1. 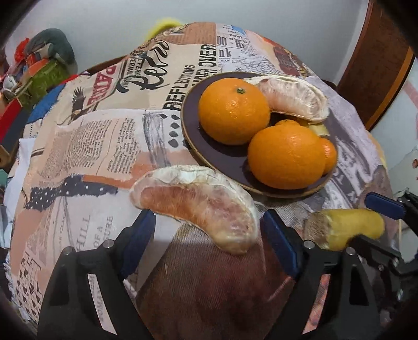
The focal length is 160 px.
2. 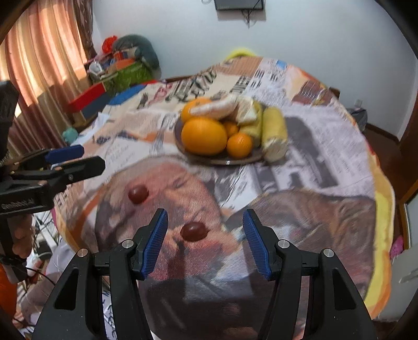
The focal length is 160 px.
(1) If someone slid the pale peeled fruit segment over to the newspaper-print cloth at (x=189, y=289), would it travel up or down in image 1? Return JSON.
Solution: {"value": "down"}
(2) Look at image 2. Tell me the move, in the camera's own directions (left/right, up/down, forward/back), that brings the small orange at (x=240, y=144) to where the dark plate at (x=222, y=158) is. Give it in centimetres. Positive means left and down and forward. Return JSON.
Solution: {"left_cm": 2.2, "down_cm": 1.8, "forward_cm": 1.4}
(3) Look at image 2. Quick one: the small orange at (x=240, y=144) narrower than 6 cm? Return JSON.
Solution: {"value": true}
